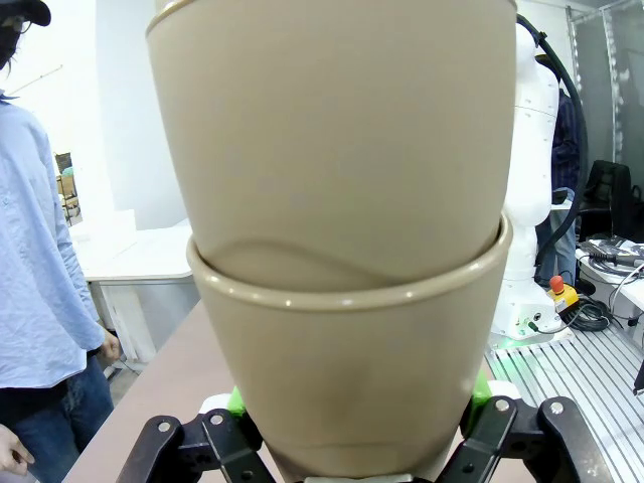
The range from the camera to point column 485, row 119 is 5.9 cm.
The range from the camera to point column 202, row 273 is 7.4 cm.
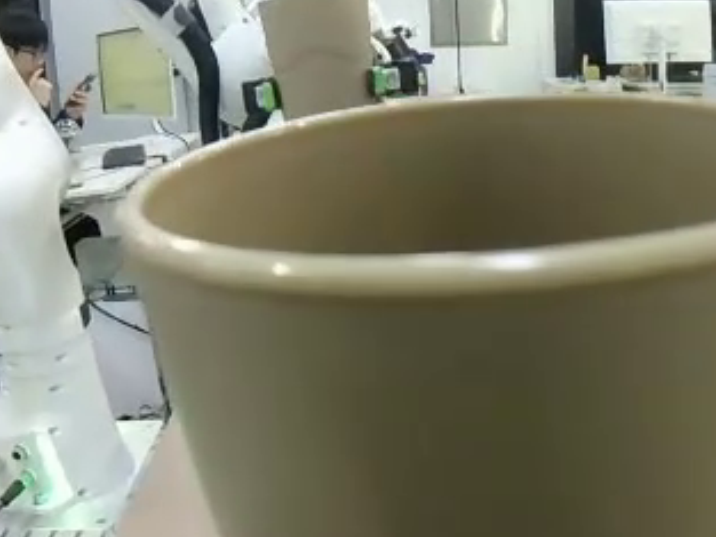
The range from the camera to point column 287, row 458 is 6.2 cm.
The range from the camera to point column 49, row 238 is 75.8 cm.
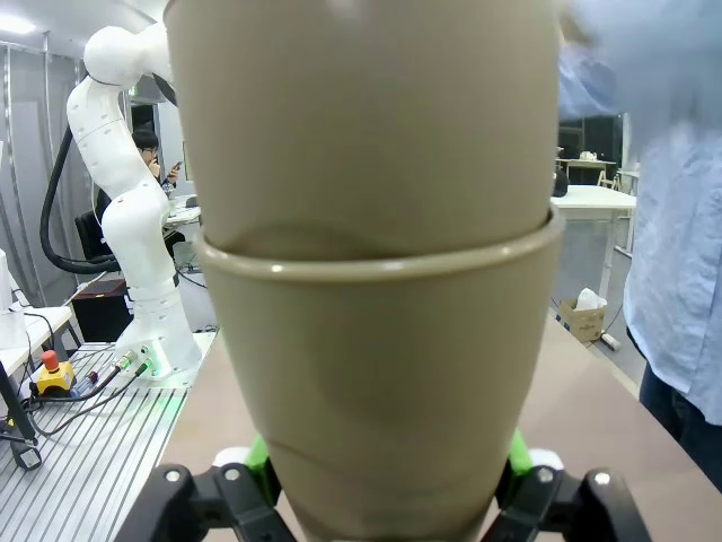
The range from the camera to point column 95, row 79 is 57.8 cm.
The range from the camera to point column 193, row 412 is 48.5 cm.
